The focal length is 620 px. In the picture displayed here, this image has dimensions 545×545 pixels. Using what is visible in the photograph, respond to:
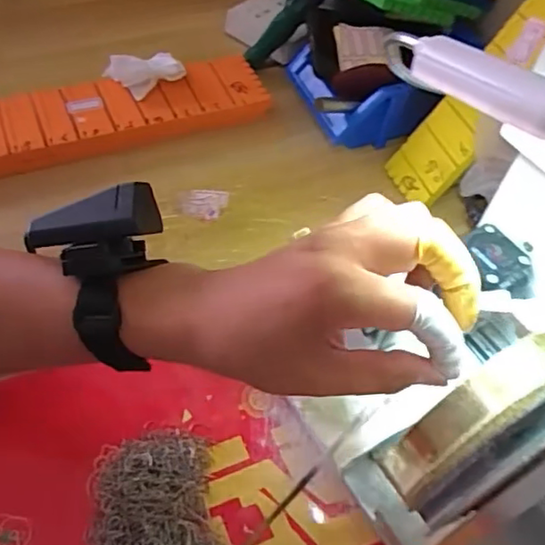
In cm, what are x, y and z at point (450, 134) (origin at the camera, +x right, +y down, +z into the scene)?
(16.3, -12.8, 57.7)

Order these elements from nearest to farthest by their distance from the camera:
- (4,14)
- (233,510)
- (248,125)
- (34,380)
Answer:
(233,510) < (34,380) < (248,125) < (4,14)

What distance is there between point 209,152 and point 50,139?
0.510 ft

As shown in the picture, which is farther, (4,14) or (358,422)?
(4,14)

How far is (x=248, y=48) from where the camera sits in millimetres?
704

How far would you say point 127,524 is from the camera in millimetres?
392

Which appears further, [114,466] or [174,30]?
[174,30]

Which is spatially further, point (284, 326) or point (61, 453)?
point (61, 453)

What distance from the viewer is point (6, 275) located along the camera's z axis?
36.5 cm

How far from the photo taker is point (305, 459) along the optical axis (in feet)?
1.447

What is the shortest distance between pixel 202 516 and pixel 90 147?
1.156ft

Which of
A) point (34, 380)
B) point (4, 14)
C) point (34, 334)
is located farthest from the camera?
point (4, 14)

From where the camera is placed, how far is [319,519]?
0.420 m

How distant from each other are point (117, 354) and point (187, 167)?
29.9 centimetres

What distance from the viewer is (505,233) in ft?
1.451

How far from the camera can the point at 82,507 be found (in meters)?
0.471

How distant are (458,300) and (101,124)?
414 mm

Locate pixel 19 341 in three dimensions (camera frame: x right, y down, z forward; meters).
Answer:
(-0.155, 0.042, 0.371)

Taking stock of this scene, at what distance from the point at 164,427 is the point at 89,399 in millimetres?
71

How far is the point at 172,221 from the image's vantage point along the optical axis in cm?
56.3

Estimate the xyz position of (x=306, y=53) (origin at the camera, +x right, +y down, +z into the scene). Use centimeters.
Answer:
(3.6, -23.5, 65.9)

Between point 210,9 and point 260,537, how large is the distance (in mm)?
628

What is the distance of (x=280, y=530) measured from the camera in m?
0.412
